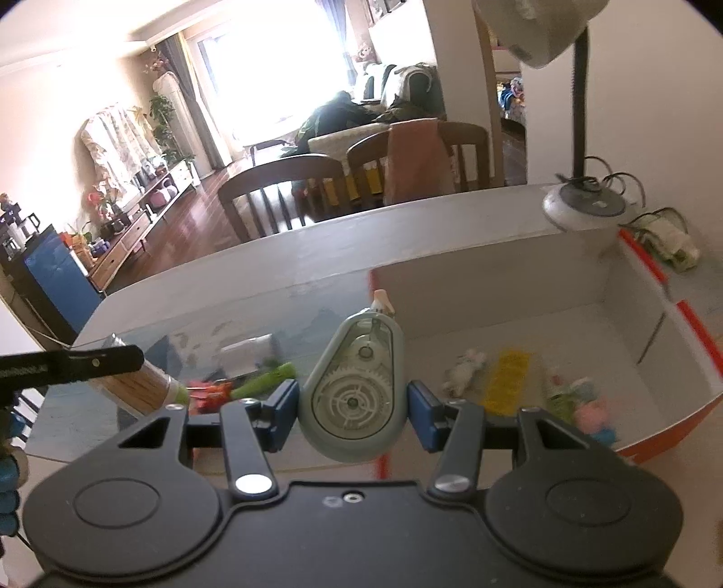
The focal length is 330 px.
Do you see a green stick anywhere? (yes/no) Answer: yes
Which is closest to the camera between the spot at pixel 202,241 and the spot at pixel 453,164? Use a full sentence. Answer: Depth-wise, of the spot at pixel 202,241 and the spot at pixel 453,164, the nearer is the spot at pixel 453,164.
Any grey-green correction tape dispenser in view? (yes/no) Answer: yes
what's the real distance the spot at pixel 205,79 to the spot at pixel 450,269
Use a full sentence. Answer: A string stretched from the spot at pixel 205,79 to the spot at pixel 450,269 would measure 4980 millimetres.
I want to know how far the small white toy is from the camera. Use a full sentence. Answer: The small white toy sits 307 millimetres from the camera.
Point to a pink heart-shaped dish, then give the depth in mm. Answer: I can't spot any pink heart-shaped dish.
